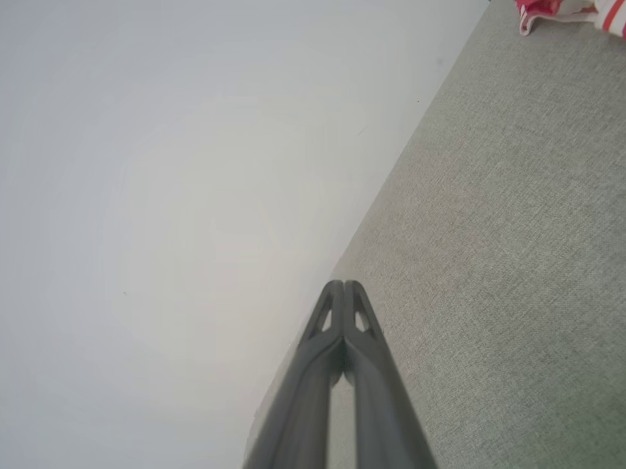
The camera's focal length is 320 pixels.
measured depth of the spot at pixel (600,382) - 4.4in.
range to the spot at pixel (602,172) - 5.2in.
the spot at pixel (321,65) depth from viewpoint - 18.4in.
